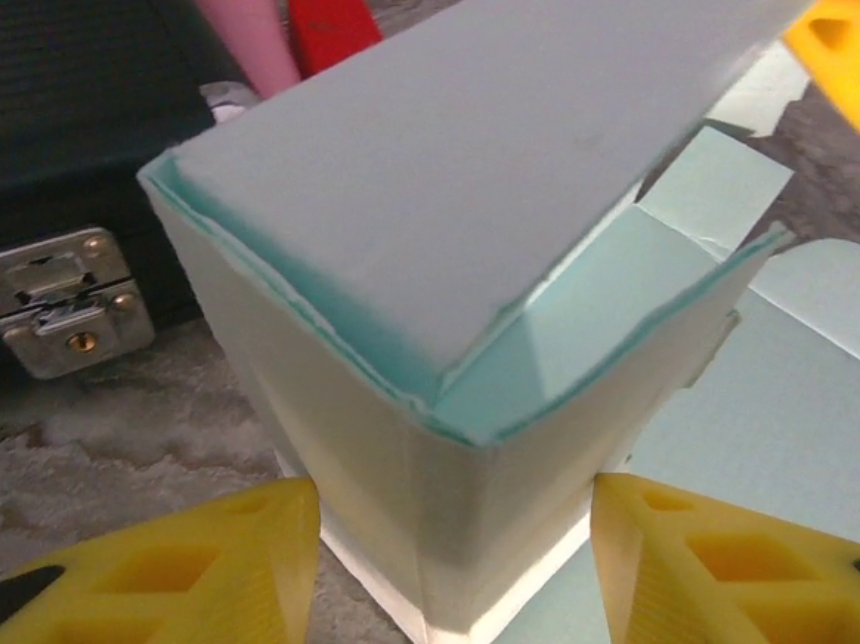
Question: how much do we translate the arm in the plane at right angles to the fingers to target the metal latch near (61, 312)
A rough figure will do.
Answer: left: 3 inches, up: 1 inch

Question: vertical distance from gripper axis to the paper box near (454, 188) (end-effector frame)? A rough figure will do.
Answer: up: 2 inches

